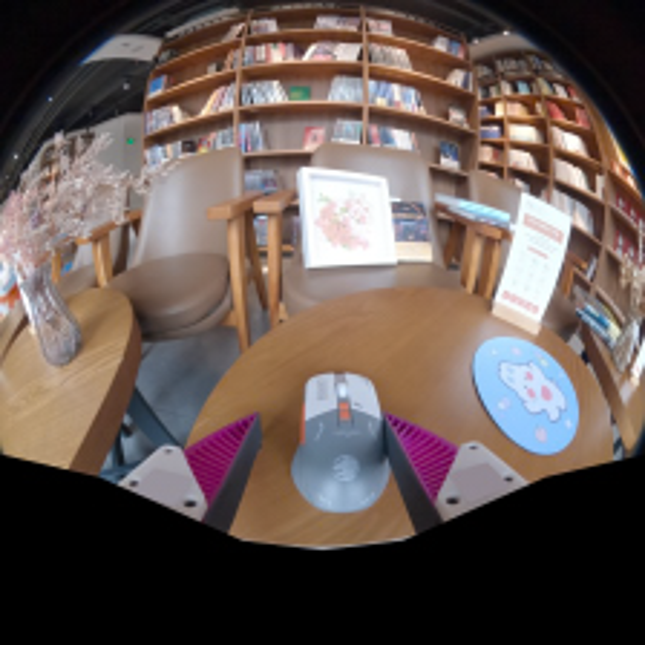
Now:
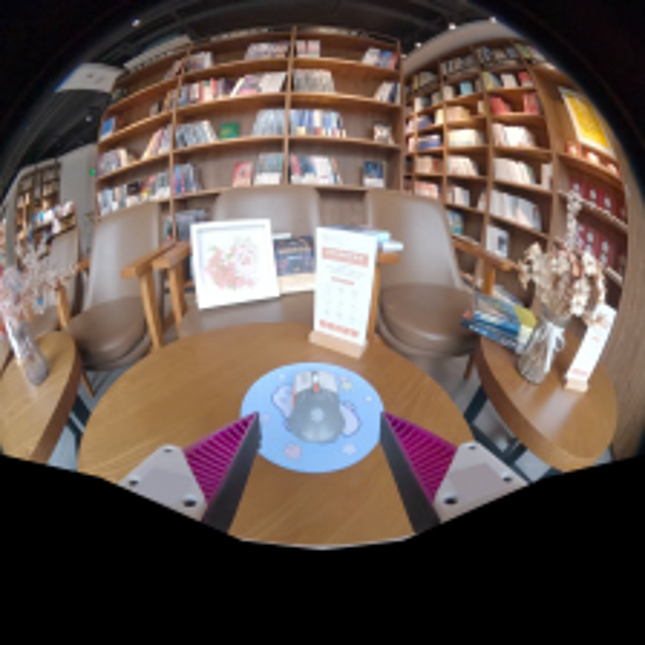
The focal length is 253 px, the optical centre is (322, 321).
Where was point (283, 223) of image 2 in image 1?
[392, 186]
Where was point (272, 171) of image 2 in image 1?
[349, 138]
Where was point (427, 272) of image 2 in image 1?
hidden
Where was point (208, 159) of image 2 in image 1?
[275, 121]
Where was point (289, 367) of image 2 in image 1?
[493, 341]
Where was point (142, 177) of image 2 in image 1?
[199, 134]
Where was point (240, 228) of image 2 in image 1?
[355, 182]
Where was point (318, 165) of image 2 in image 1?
[398, 138]
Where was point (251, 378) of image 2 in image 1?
[463, 353]
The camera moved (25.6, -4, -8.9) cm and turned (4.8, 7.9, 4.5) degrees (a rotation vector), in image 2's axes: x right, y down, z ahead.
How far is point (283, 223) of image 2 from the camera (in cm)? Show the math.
Same point in image 1: (392, 186)
Lens distortion: too large to triangulate
Depth by eye ≈ 93.7 cm
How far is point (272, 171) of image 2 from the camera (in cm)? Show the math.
Same point in image 1: (349, 138)
Lens distortion: too large to triangulate
Depth by eye ≈ 151.9 cm
